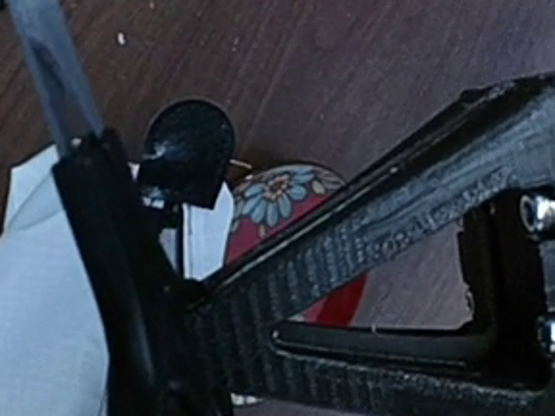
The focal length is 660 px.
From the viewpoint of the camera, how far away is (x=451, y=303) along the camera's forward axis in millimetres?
565

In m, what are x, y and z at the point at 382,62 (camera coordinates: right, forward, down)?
(0.072, 0.428, -0.095)

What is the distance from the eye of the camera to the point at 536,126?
9.6cm

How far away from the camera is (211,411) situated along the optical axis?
97 mm

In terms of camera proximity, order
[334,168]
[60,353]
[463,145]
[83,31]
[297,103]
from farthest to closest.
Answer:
[334,168]
[297,103]
[83,31]
[60,353]
[463,145]

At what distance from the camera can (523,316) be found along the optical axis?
0.369ft

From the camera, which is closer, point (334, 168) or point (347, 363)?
point (347, 363)

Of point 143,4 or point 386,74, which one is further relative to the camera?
point 386,74

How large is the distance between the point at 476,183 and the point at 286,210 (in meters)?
0.30

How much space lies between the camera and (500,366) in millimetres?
115

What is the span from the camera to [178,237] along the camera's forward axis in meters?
0.23

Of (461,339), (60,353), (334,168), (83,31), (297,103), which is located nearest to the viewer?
(461,339)

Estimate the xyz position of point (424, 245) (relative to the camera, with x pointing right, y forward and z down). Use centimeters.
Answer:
(11.7, 51.2, 3.1)

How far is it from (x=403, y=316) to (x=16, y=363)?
13.31 inches

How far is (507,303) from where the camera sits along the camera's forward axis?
0.388 feet

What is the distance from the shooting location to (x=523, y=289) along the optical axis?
0.360 ft

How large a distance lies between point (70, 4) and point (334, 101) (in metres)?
0.18

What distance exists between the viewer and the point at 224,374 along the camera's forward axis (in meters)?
0.11

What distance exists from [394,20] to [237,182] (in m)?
0.17

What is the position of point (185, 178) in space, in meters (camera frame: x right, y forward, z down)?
(-0.032, 0.228, -0.010)

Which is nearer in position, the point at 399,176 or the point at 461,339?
the point at 399,176

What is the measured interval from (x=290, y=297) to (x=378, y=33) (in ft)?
1.12

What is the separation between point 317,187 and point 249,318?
0.29 meters
